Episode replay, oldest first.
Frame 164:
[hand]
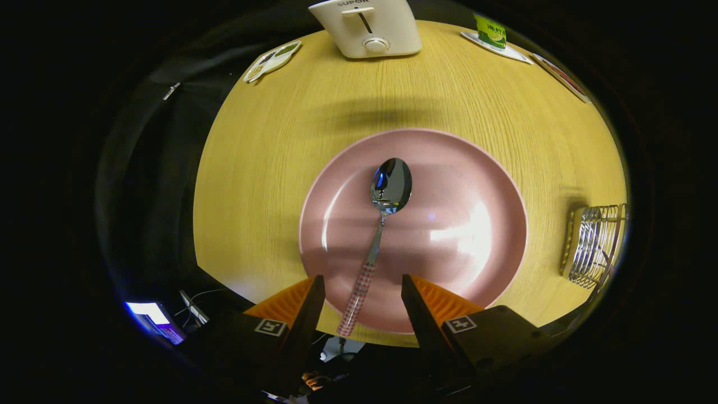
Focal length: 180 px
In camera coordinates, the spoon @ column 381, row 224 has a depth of 16.8 centimeters.
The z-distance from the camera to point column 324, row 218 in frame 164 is 18.2 centimeters.
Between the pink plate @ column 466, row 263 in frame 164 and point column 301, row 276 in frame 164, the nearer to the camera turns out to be the pink plate @ column 466, row 263 in frame 164.
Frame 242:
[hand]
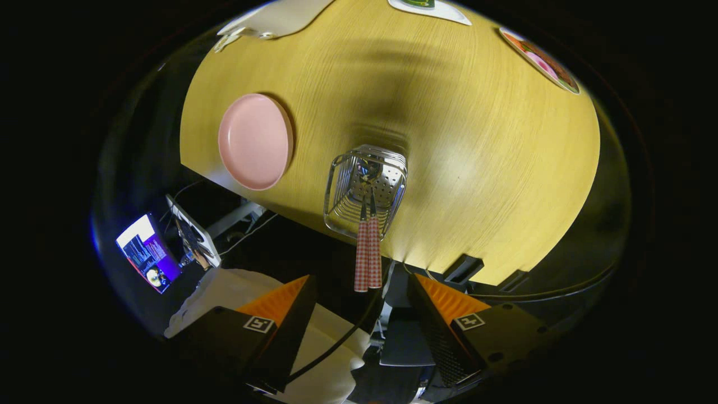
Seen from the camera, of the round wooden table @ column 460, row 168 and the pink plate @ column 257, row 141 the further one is the pink plate.
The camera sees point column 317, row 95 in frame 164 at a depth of 21.0 centimeters.
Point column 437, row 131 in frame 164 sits 13.5 centimeters from the camera.
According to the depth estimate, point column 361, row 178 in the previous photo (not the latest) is 17.7 centimeters from the camera.
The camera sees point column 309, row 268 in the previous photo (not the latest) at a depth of 16.8 centimeters.
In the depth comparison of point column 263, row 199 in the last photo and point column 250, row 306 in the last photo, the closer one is point column 250, row 306 in the last photo.
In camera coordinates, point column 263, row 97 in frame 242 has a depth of 22.6 centimeters.
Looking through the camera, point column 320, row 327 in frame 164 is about 18.9 centimeters away.
